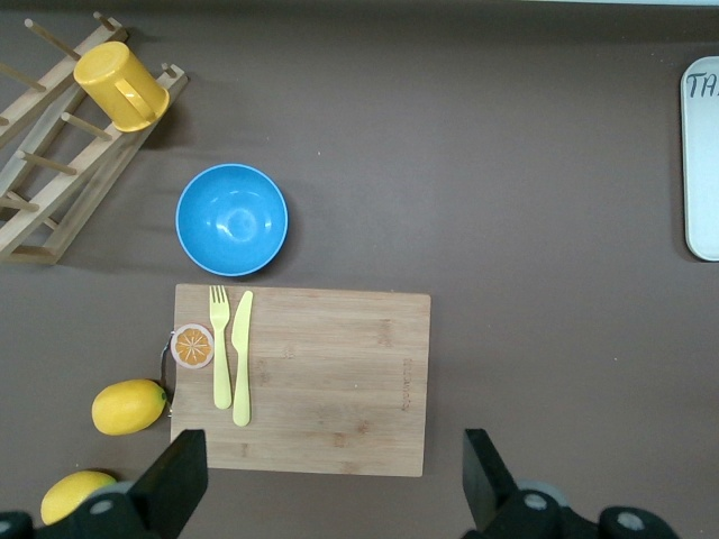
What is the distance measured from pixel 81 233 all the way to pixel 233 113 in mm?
256

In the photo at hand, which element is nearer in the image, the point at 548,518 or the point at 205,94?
the point at 548,518

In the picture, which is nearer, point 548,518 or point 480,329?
point 548,518

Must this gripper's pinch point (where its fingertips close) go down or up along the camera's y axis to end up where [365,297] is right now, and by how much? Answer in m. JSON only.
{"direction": "up", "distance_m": 0.033}

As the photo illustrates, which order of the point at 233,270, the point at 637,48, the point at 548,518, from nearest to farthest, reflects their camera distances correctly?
1. the point at 548,518
2. the point at 233,270
3. the point at 637,48

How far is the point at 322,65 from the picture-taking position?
573mm

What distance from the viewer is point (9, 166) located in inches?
21.67

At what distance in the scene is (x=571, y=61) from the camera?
57.2 cm

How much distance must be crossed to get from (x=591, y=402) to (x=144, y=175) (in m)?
0.664

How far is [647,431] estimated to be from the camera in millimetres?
572

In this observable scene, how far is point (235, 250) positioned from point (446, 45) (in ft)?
1.271

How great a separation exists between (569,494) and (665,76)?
568 mm

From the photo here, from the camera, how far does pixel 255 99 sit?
57.3cm

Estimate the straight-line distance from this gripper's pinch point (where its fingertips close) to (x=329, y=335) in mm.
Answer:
399

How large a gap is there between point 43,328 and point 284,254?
13.27 inches

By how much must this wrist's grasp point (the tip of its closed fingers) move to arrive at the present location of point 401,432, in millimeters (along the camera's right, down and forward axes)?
(60, 143, 398)

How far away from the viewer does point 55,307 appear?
1.882 ft

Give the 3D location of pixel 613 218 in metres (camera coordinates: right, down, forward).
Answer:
(0.332, -0.074, 0.572)

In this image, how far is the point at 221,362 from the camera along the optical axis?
55.6 cm

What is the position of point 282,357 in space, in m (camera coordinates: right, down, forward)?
(-0.104, 0.107, 0.561)

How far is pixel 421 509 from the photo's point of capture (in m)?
0.572

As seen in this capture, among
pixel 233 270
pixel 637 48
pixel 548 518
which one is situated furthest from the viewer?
pixel 637 48

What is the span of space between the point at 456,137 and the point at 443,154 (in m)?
0.029

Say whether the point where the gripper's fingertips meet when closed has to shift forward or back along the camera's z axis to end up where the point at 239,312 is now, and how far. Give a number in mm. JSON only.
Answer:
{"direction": "forward", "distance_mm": 394}

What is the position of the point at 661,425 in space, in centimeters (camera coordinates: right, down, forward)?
(39.5, 20.0, 57.2)

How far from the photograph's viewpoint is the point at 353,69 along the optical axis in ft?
1.879
